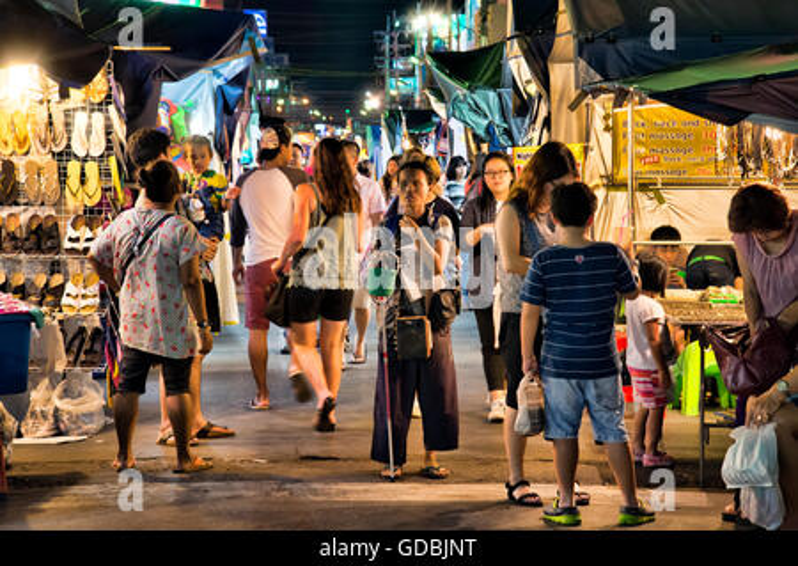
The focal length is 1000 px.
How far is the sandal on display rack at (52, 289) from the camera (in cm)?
900.8
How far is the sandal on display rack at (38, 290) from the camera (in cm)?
906.2
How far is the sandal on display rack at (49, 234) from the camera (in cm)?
910.2
